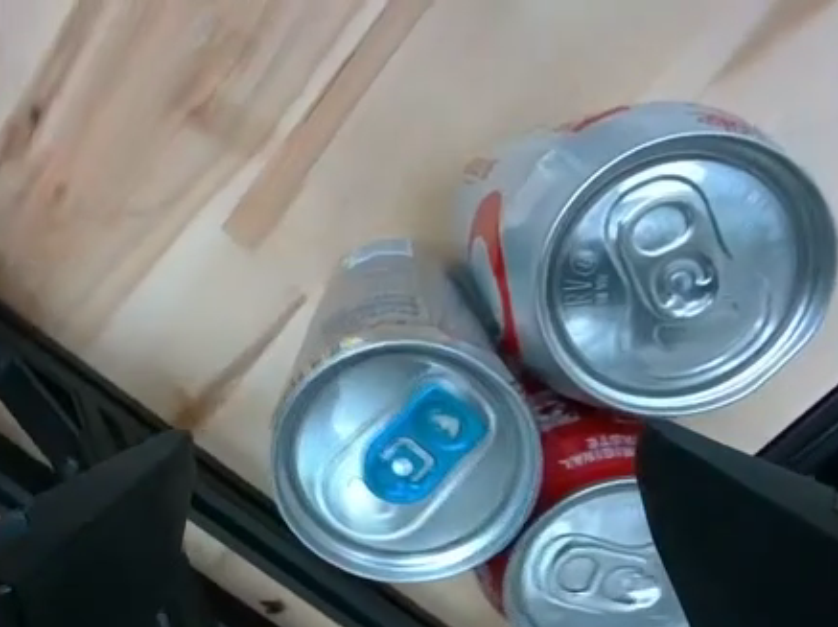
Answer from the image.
Question: If the gripper closed right now aiming at the red-and-silver can at 677,259, on which side of the gripper, from the camera's view, would the red-and-silver can at 677,259 be left behind, left or right?
Answer: right

Question: In a selfie-style mirrored version of this photo, is the red can at 608,574 on the right side?
Answer: no

Question: Relative to the red can at 608,574, is steering to the right a move toward or away from it?
Answer: toward

